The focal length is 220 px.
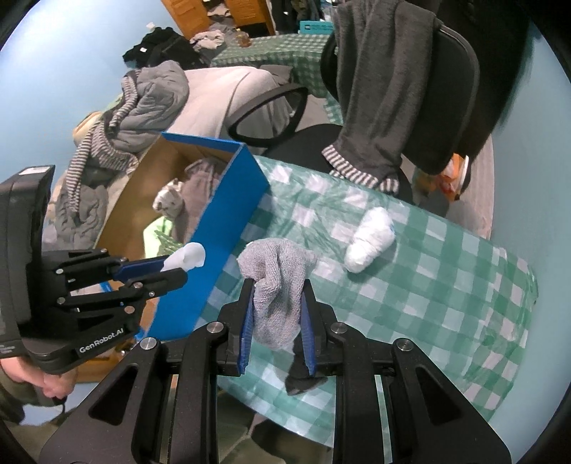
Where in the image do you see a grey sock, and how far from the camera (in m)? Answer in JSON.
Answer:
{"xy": [278, 282], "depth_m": 0.116}

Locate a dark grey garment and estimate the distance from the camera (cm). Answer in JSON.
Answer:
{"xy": [382, 82], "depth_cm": 39.3}

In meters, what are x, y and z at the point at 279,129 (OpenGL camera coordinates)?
(0.023, 0.646, -1.291)

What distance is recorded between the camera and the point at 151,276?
14.7 centimetres

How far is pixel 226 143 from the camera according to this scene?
11.61 inches

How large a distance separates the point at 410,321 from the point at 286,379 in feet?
0.614

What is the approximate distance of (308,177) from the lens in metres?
0.362

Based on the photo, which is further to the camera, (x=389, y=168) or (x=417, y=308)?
(x=389, y=168)

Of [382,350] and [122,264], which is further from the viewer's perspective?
[122,264]

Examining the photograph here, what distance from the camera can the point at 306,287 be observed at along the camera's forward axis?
0.117 metres

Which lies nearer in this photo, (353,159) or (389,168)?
(389,168)

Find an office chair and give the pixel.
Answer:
(446, 89)

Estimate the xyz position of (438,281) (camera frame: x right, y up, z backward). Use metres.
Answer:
(0.235, -0.073, -0.249)

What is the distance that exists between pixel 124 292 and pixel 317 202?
0.295 meters

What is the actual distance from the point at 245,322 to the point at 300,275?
4.5cm

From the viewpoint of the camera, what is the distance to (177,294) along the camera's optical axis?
26.2 cm

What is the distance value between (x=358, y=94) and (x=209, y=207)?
19.57 inches

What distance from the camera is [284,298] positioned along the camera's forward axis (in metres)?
0.119

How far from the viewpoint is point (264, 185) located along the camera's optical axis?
0.369m

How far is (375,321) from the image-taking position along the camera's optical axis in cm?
26.1
